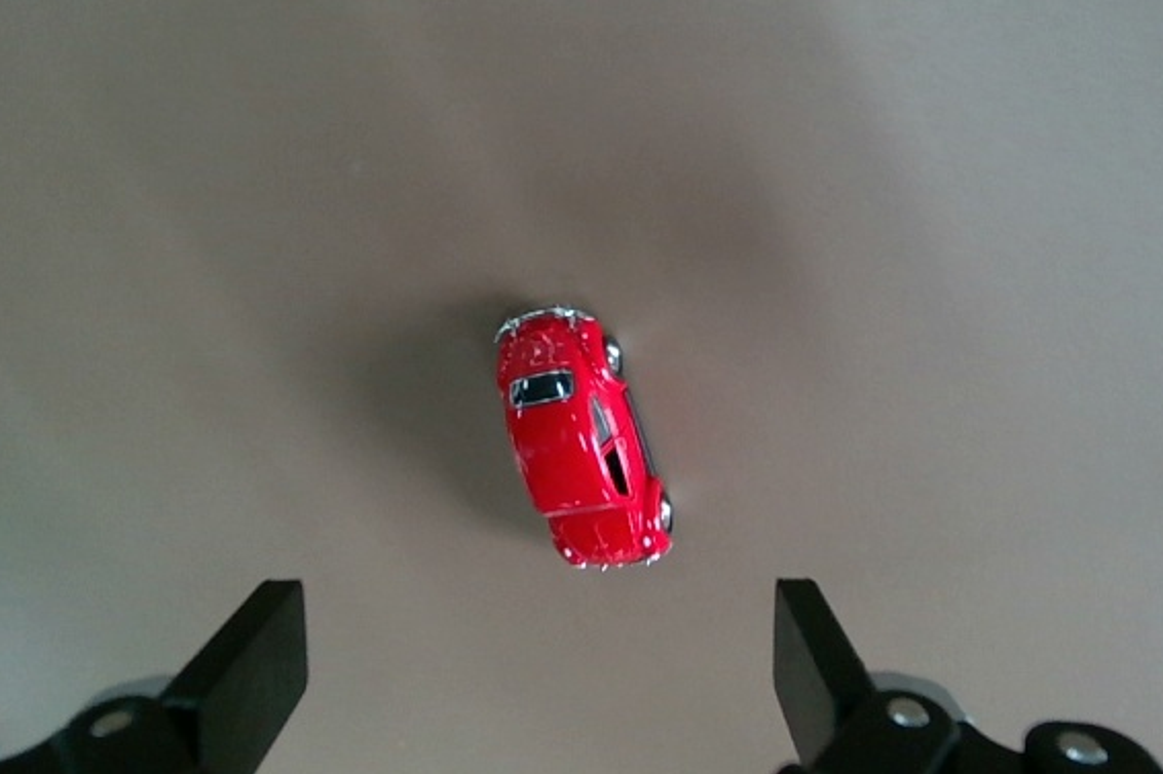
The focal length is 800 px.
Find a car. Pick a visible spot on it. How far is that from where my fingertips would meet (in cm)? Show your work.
Where the fingertips would meet: pixel (542, 595), depth ~ 16.4 cm
Car: pixel (596, 489), depth ~ 26.6 cm
Forward = object depth - fingertip depth = 26.6 - 16.4 = 10.2 cm
Right of the fingertips ~ 1.2 cm
Down from the fingertips ~ 0.3 cm
Total distance = sqrt(forward**2 + right**2 + down**2) = sqrt(10.2**2 + 1.2**2 + 0.3**2) = 10.3 cm
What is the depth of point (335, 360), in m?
0.33
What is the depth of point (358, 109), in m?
0.29
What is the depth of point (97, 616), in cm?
42.4
